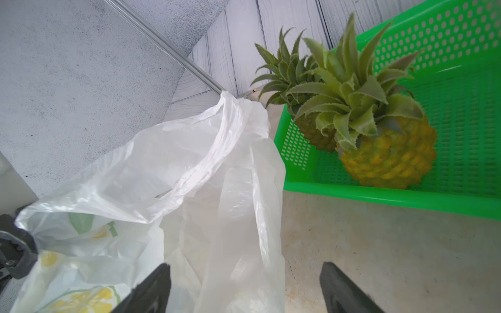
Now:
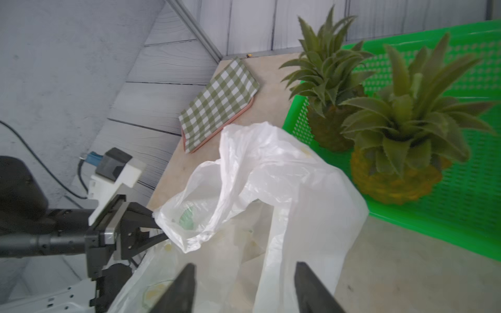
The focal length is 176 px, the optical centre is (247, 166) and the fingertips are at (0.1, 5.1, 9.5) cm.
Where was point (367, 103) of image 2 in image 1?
[306, 87]
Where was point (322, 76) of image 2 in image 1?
[287, 82]
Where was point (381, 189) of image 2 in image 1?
[370, 173]
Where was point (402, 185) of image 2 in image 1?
[381, 160]
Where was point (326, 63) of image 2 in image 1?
[282, 69]
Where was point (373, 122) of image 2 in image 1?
[317, 102]
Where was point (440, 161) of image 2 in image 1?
[399, 122]
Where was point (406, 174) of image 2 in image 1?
[375, 146]
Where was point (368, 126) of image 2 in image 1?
[313, 106]
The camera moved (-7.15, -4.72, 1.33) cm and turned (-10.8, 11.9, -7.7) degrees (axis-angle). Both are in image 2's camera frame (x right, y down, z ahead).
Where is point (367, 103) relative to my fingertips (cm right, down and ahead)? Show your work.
In image 1: (306, 87)
Lens distortion: small
Without the rotation = (306, 87) rotated by (10.8, -11.9, 7.7) degrees = (284, 56)
Parallax in x = 284 − 367 = -83 px
Pixels from centre = 284 − 247 = 37 px
Depth = (focal length × move right − pixels from centre × move ahead) ÷ parallax = (176 × (-7.15) − 37 × 1.33) ÷ (-83) = (-1258.4 − 49.21) ÷ (-83) = -1307.61 ÷ (-83) = 15.8 cm
Right of the camera ≈ 10.8 cm
Down from the camera ≈ -5.3 cm
From the fingertips = (right, down, depth) − fingertips = (10.8, -5.3, 15.8) − (0.1, 5.1, 9.5) = (10.7, -10.4, 6.3) cm
Between the fingers? no
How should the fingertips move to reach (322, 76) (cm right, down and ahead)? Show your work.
In image 1: (287, 82)
Lens distortion: small
Without the rotation = (287, 82) rotated by (10.8, -11.9, 7.7) degrees = (266, 45)
Parallax in x = 266 − 322 = -56 px
Pixels from centre = 266 − 247 = 19 px
Depth = (focal length × move right − pixels from centre × move ahead) ÷ parallax = (176 × (-7.15) − 19 × 1.33) ÷ (-56) = (-1258.4 − 25.27) ÷ (-56) = -1283.67 ÷ (-56) = 22.9 cm
Right of the camera ≈ 9.9 cm
Down from the camera ≈ -11.1 cm
From the fingertips = (right, down, depth) − fingertips = (9.9, -11.1, 22.9) − (0.1, 5.1, 9.5) = (9.8, -16.2, 13.4) cm
Between the fingers? no
